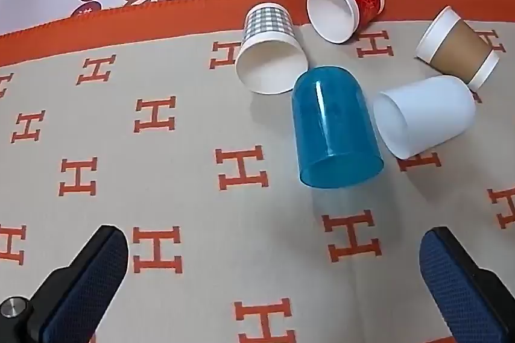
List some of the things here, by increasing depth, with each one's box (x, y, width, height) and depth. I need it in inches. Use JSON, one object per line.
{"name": "blue plastic cup", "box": [292, 66, 92, 123], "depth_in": 11.5}
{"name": "white cup", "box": [373, 75, 102, 85], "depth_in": 12.3}
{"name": "brown paper cup", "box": [415, 7, 83, 84], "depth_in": 14.4}
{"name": "checkered paper cup", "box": [235, 2, 73, 93], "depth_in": 14.9}

